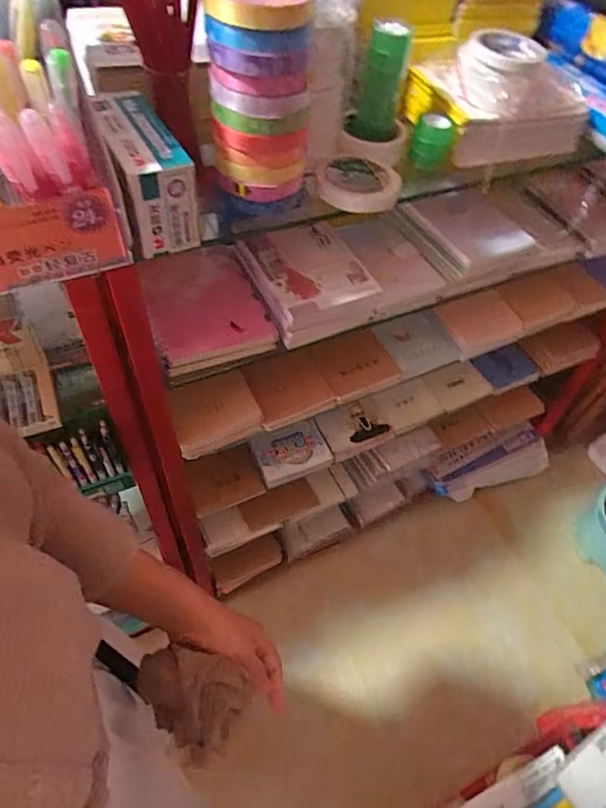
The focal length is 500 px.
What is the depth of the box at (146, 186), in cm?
50.9
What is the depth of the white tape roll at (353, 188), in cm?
61.8
